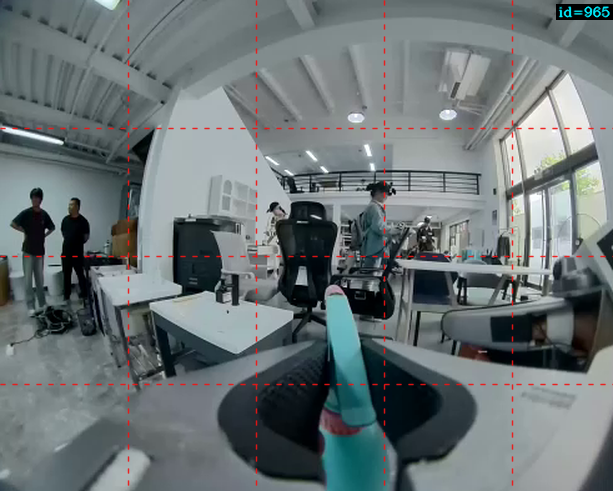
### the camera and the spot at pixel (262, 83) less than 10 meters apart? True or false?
true

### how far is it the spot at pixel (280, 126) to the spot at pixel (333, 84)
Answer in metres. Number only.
2.64

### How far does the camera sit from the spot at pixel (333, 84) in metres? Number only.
4.57

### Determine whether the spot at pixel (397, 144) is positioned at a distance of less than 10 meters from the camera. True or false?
true

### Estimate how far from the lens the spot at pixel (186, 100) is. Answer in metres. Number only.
1.62

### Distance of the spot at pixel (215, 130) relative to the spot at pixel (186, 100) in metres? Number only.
1.27

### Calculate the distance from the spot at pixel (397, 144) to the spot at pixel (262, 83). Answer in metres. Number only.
4.70

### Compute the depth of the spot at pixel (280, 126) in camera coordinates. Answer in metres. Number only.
6.50

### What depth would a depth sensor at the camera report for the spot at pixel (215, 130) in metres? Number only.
2.81

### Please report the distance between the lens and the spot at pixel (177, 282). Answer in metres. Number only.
1.76

